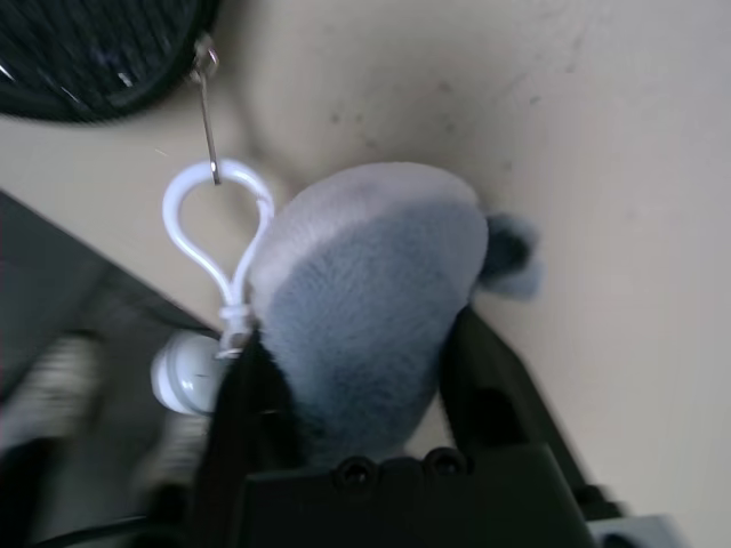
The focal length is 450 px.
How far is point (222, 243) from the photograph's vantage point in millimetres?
197

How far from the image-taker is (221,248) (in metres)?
0.198

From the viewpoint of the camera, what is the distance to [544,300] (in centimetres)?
19.9

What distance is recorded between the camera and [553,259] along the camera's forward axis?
0.191m
